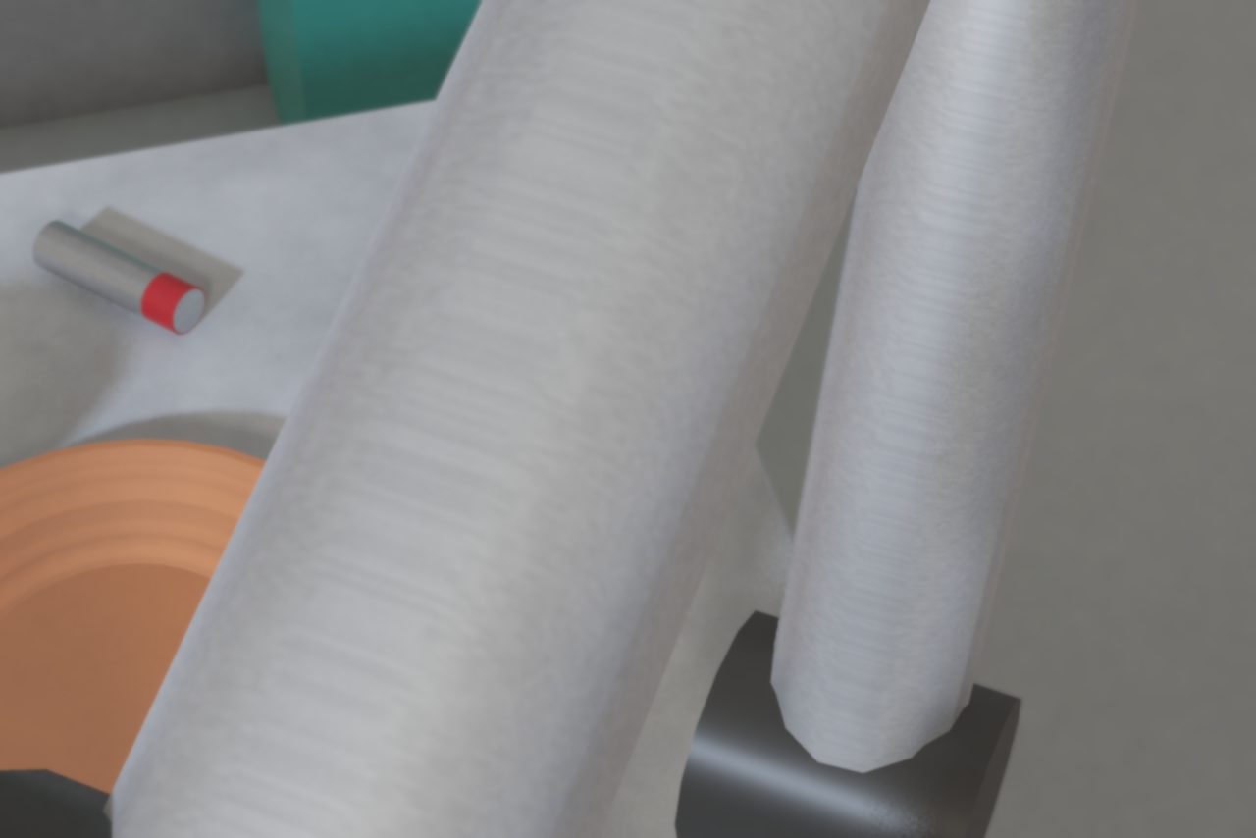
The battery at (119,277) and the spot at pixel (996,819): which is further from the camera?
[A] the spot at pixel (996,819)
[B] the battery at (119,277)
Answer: A
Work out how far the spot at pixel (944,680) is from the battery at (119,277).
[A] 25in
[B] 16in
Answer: B
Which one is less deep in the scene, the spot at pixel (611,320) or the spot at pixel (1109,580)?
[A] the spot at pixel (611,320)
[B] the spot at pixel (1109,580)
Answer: A
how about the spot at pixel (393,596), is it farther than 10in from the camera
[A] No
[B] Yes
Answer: A
